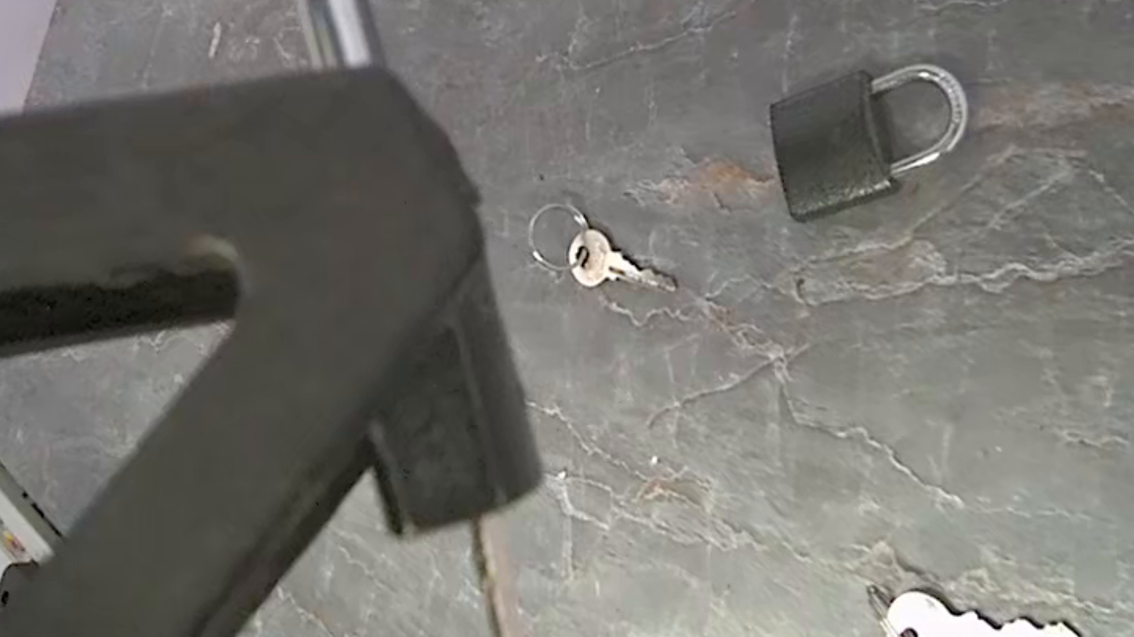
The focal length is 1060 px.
> width of the grey padlock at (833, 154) more than 2 cm?
yes
> For horizontal centring in the photo, must the grey padlock travel left or right?
left
